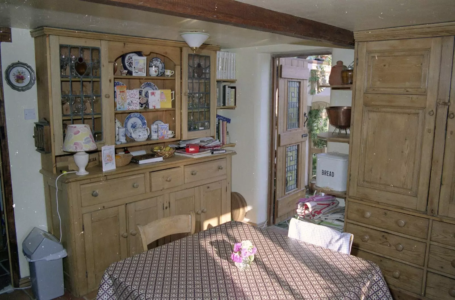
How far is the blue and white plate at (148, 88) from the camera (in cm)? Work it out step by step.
Edge pixels: (144, 95), (157, 86)
Real size ≈ 14.8 cm
Size in pixels = √((157 - 144)² + (95 - 86)²) = 16 px
Focal length ≈ 370 px
Distance = focal length × real size / size in pixels = 370 × 14.8 / 16 = 342.2 cm
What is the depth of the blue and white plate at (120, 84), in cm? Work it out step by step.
Edge pixels: (114, 81), (114, 100)
Real size ≈ 17.0 cm
Size in pixels = 100 - 81 = 19 px
Distance = focal length × real size / size in pixels = 370 × 17.0 / 19 = 331.1 cm
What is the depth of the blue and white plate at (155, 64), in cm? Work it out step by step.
Edge pixels: (157, 57), (157, 76)
Real size ≈ 17.6 cm
Size in pixels = 76 - 57 = 19 px
Distance = focal length × real size / size in pixels = 370 × 17.6 / 19 = 342.7 cm
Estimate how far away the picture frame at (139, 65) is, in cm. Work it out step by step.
Edge pixels: (139, 56), (139, 76)
Real size ≈ 17.4 cm
Size in pixels = 76 - 56 = 20 px
Distance = focal length × real size / size in pixels = 370 × 17.4 / 20 = 321.9 cm
